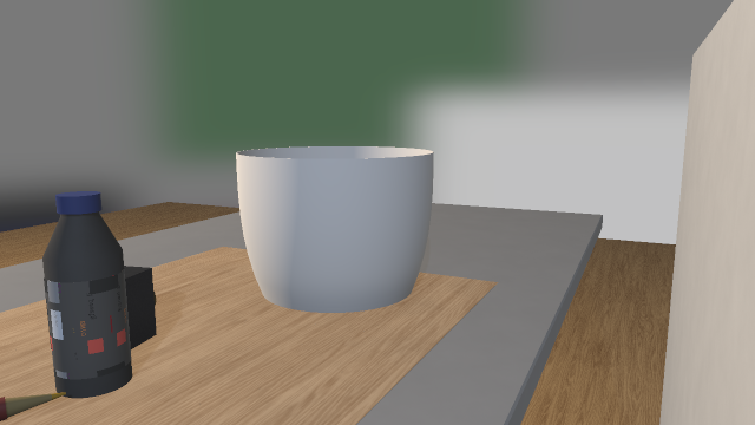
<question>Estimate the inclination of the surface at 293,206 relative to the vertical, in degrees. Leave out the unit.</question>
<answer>2</answer>
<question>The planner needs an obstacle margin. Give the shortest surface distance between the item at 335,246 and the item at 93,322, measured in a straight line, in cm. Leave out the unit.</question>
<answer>16</answer>
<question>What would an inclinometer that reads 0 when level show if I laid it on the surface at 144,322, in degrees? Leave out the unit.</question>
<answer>90</answer>
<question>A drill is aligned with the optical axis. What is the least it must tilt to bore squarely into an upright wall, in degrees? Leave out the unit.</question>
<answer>10</answer>
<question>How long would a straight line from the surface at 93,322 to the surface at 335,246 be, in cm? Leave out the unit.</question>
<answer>23</answer>
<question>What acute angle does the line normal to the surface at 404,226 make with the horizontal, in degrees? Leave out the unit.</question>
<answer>5</answer>
